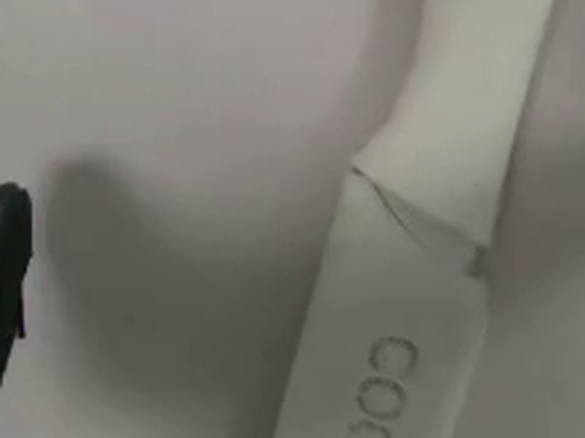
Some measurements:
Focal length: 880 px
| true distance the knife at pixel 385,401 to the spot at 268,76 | 63 mm |
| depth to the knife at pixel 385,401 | 152 mm |
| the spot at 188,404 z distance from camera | 169 mm |
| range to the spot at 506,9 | 142 mm |
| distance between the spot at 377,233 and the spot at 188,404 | 52 mm |
